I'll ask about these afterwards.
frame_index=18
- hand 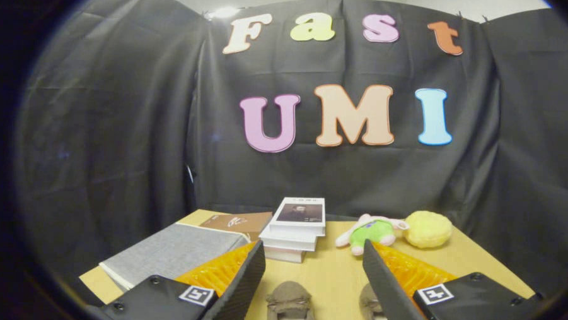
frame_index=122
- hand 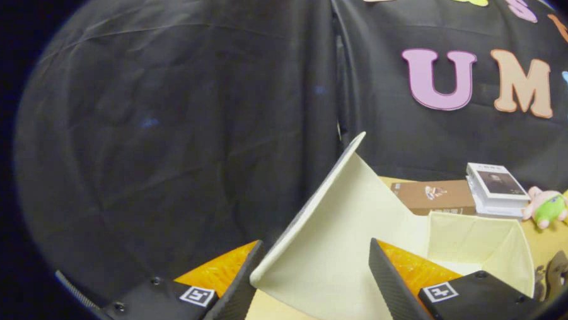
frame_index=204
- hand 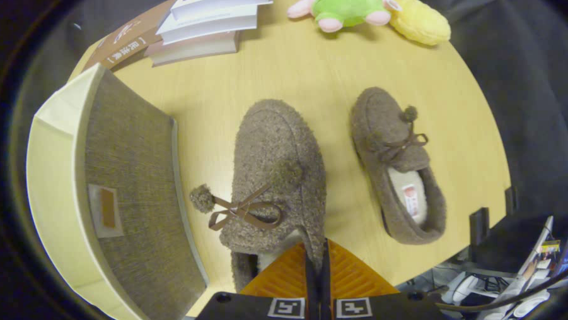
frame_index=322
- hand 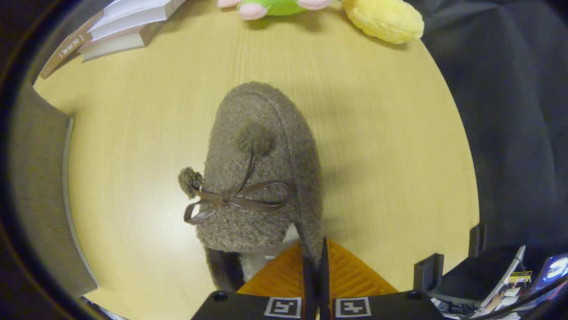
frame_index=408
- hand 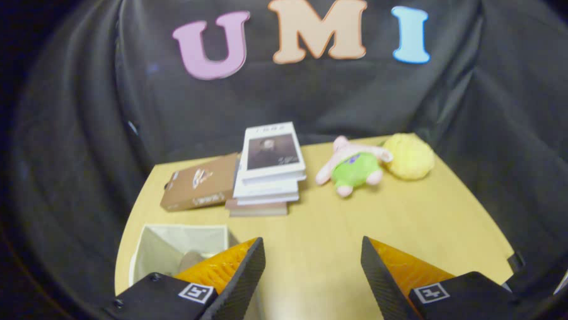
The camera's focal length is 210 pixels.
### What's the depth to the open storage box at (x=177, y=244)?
about 38.0 centimetres

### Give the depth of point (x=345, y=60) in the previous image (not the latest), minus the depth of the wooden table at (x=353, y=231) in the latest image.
-17.3 centimetres

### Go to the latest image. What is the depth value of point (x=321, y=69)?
about 72.5 centimetres

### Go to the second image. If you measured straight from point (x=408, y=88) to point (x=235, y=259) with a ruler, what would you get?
about 96.8 centimetres

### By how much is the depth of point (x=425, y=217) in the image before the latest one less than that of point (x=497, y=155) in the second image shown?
30.5 centimetres

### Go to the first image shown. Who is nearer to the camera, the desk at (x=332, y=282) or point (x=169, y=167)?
the desk at (x=332, y=282)

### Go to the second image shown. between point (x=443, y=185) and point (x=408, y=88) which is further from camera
point (x=408, y=88)

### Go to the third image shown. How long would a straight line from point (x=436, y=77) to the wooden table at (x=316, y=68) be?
about 27.3 centimetres

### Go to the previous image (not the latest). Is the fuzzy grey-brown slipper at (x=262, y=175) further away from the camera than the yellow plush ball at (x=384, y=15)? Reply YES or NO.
NO

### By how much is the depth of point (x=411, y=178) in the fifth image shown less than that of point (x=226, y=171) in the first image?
56.5 centimetres

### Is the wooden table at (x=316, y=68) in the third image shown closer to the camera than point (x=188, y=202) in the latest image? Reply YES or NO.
YES

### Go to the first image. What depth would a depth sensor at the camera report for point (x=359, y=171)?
about 90.3 centimetres

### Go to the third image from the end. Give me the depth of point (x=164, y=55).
about 28.0 centimetres

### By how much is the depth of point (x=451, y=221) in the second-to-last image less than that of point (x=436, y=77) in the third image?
8.1 centimetres

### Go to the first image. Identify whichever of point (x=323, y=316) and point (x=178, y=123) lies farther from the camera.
point (x=178, y=123)

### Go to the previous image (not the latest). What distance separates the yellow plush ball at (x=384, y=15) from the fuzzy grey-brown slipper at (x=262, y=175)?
about 35.6 centimetres

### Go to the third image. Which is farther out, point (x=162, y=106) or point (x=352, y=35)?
point (x=352, y=35)

